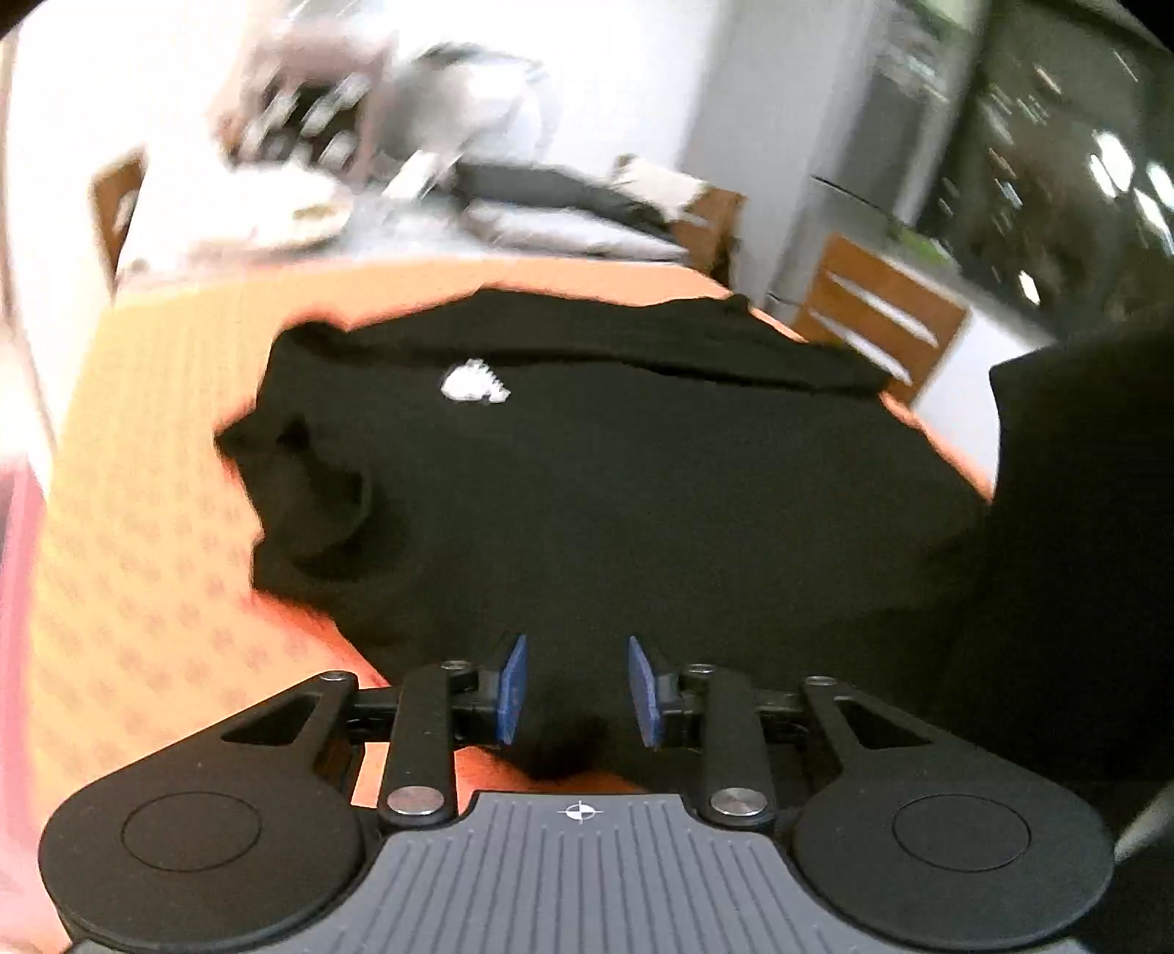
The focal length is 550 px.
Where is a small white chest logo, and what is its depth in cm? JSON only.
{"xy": [470, 382], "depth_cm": 37.0}
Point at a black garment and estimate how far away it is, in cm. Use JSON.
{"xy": [532, 187], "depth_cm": 74.5}
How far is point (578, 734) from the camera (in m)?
0.190
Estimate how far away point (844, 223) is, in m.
1.342
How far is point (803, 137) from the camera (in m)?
1.171
